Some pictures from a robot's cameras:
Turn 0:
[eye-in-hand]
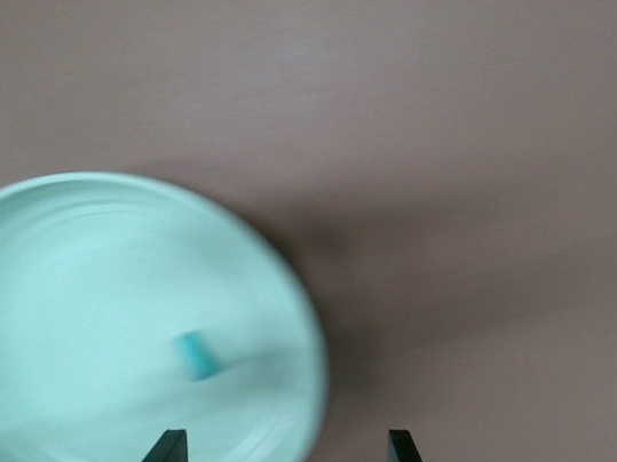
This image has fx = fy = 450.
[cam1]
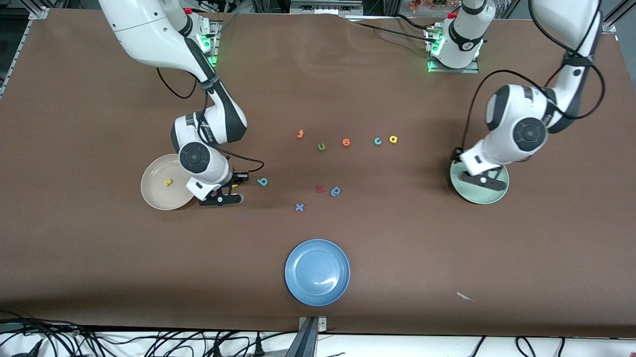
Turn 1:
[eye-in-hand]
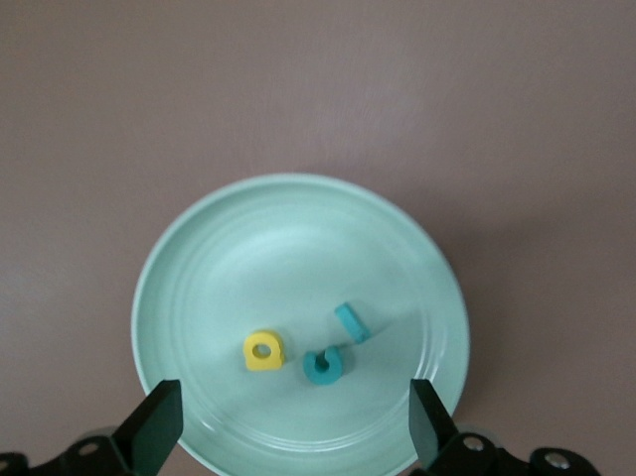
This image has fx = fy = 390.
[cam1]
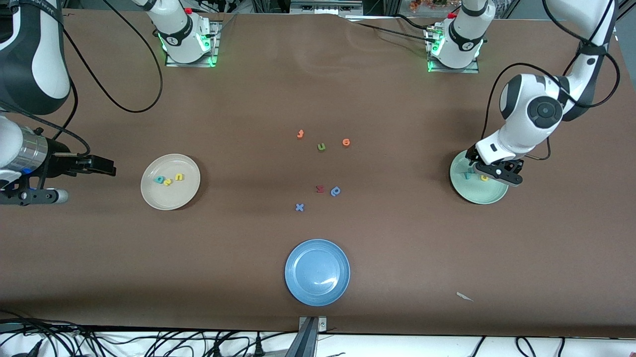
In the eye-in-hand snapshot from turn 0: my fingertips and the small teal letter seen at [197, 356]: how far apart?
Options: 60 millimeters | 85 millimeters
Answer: 85 millimeters
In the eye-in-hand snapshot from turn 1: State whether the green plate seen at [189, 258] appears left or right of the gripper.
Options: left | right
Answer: left
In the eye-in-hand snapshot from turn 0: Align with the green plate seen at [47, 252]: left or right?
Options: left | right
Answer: left
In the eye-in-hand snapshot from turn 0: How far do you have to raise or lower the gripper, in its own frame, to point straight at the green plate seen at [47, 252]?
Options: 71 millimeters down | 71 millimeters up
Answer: 71 millimeters up
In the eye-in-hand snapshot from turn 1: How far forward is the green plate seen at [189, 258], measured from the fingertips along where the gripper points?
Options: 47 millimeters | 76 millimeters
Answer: 76 millimeters
